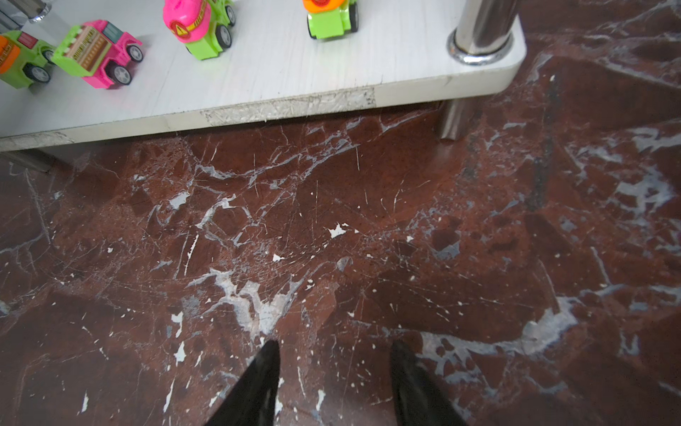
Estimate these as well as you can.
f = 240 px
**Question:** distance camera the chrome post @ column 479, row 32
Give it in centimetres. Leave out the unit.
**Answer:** 11.5

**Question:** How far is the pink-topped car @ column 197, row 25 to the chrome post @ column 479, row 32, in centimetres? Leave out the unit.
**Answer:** 16.6

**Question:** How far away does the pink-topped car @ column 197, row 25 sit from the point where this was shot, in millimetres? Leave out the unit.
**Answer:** 155

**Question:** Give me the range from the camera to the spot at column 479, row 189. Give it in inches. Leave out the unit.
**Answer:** 6.5

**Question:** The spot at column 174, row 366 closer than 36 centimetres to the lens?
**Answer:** Yes

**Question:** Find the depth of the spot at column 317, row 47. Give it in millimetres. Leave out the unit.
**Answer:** 155

